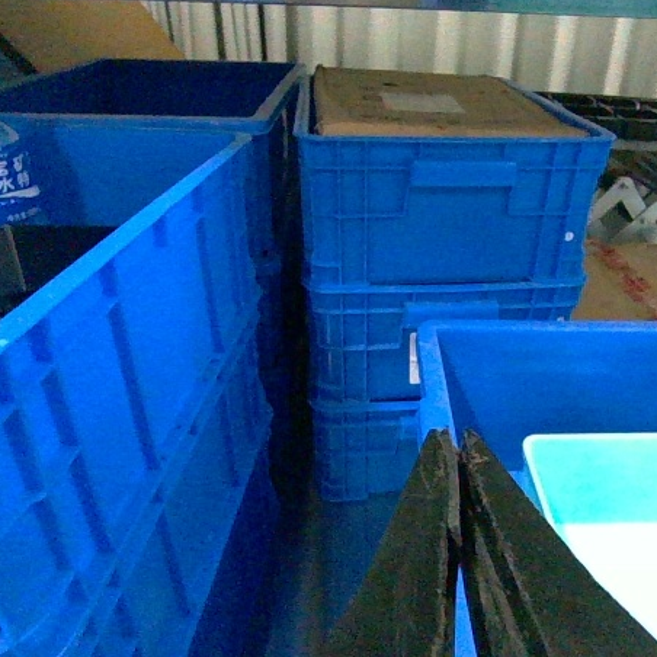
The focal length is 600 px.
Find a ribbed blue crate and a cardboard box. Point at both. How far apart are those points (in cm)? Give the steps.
Ribbed blue crate: at (403, 210), depth ≈ 58.9 cm
Cardboard box: at (361, 103), depth ≈ 68.4 cm
Difference in the image plane ≈ 14.9 cm
Depth difference = 68.4 - 58.9 = 9.5 cm
Straight-line distance = √(difference in the image plane² + depth difference²) = √(14.9² + 9.5²) = 17.7 cm
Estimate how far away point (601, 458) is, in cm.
49.5
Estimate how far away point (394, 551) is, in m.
0.072
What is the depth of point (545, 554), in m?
0.071
